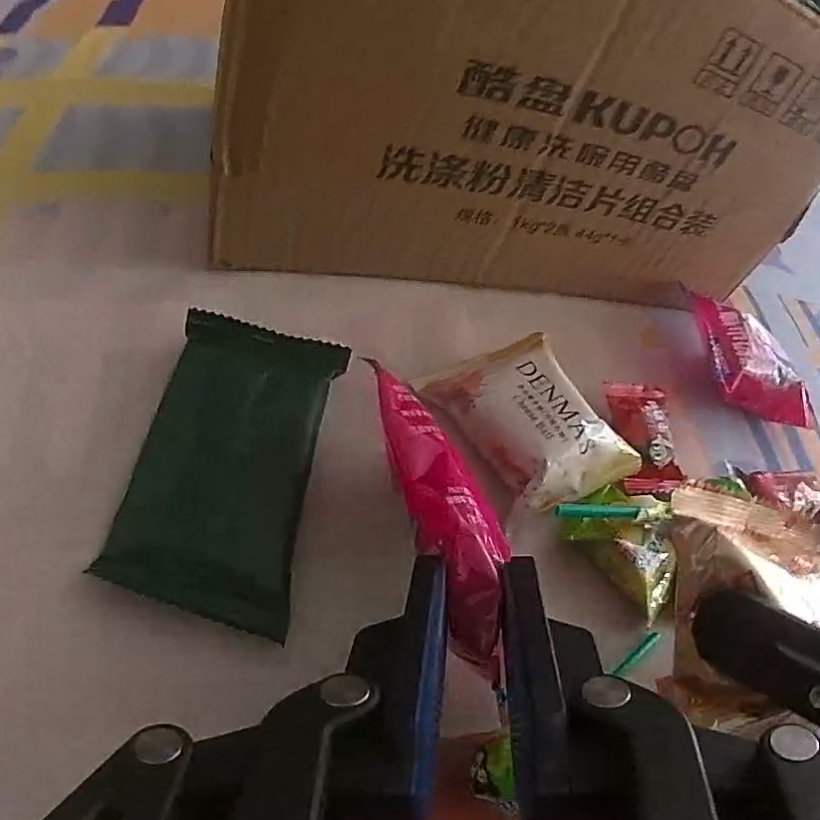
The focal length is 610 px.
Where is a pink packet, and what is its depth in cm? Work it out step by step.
Pixel: (455, 522)
Endpoints: (414, 528), (487, 504)
Size in pixels = √((487 - 414)² + (528 - 504)²) = 77 px
Actual size ≈ 1.5 cm
Distance from the camera = focal length · actual size / size in pixels = 610 · 1.5 / 77 = 11.9 cm
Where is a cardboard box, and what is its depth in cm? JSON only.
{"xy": [482, 72], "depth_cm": 15.1}
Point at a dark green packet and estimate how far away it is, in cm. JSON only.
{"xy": [206, 522], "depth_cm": 14.3}
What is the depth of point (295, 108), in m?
0.15
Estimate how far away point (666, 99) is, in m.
0.17
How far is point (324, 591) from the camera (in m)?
0.15
